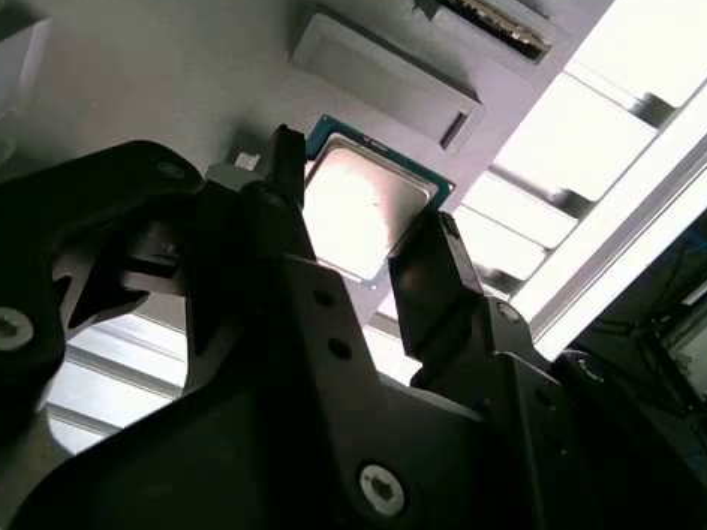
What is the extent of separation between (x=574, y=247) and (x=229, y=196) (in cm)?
15.4

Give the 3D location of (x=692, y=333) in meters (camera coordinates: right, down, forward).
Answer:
(0.669, 0.134, 1.215)

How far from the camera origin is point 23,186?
3.33 inches

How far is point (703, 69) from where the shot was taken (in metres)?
0.19

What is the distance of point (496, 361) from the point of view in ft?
0.35

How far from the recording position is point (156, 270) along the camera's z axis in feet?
0.35

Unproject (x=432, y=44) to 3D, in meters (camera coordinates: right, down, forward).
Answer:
(0.023, -0.065, 0.173)

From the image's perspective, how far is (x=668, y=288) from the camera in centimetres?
128.0

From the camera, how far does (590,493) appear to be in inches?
3.20

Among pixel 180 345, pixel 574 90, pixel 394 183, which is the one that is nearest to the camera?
pixel 394 183

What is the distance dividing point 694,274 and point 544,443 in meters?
1.32

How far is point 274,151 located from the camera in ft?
0.44

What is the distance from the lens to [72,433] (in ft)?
0.91

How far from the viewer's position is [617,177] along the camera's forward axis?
21.1cm

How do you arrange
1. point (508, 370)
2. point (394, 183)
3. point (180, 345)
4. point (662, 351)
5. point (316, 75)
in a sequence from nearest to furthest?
point (508, 370)
point (394, 183)
point (316, 75)
point (180, 345)
point (662, 351)

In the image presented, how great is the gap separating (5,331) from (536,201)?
7.34 inches

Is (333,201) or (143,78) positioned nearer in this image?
(333,201)

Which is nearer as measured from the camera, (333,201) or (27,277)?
(27,277)

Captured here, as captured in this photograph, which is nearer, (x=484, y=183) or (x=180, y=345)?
(x=484, y=183)

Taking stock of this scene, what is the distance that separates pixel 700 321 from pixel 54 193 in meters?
1.33

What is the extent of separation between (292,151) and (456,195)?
86mm

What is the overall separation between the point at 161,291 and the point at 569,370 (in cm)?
7.8

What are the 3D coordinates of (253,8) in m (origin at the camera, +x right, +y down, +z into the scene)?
(-0.029, -0.074, 0.166)
